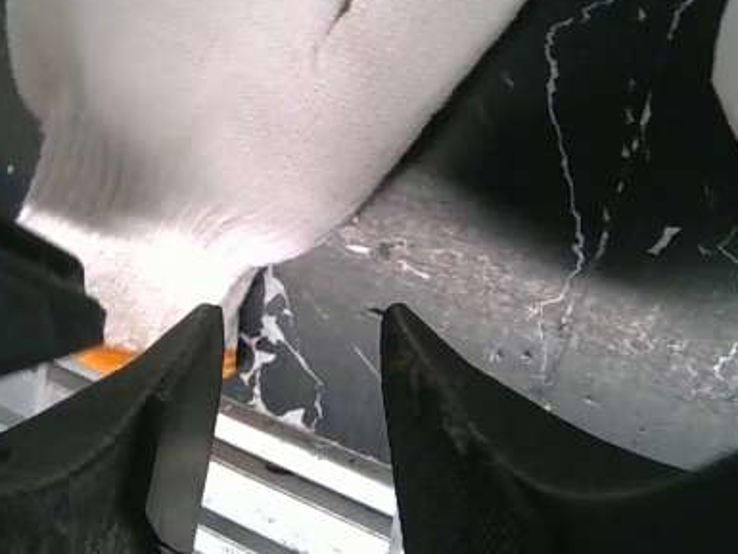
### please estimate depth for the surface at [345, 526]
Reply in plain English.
That's 243 millimetres.

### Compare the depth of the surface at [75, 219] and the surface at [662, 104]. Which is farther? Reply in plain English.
The surface at [75, 219], it's more distant.

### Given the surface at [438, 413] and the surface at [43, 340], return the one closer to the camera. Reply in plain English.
It looks like the surface at [438, 413] is nearer.

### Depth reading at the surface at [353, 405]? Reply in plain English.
Its depth is about 227 millimetres.

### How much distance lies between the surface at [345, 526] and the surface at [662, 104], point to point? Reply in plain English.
~156 millimetres

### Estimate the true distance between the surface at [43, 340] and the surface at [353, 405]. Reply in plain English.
~95 millimetres

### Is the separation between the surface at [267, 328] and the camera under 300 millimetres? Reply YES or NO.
YES

